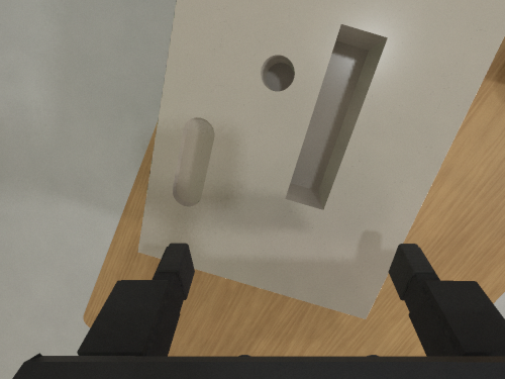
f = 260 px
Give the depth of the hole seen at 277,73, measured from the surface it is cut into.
0.03 metres
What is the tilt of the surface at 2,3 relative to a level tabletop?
0 degrees
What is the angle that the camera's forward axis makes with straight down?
21 degrees
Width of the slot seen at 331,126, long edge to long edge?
0.02 metres
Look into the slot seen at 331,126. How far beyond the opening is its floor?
0.03 metres
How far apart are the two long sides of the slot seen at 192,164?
0.02 metres
